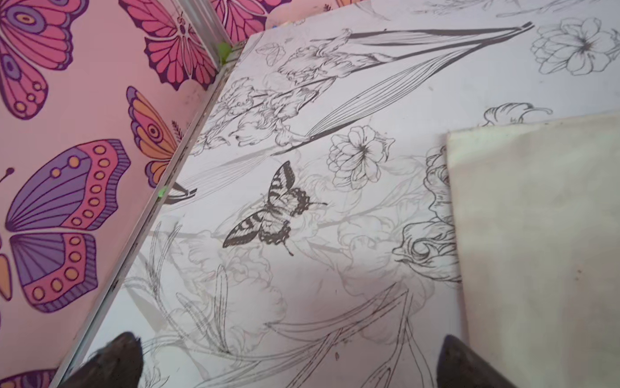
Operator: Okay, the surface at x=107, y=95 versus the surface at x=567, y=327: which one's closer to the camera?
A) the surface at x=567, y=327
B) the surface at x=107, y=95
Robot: A
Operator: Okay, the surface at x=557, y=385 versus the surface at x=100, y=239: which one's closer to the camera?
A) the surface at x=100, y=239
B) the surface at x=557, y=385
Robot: B
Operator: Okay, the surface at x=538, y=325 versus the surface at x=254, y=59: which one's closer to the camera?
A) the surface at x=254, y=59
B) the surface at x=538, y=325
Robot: B
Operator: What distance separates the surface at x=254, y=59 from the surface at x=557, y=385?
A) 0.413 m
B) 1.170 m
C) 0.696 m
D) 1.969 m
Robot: A
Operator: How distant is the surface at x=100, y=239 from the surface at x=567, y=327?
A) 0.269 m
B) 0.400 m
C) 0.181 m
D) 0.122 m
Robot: B
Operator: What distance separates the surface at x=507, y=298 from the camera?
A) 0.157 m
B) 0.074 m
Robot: A
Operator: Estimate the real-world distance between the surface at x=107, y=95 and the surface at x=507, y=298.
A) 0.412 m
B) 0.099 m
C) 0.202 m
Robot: A
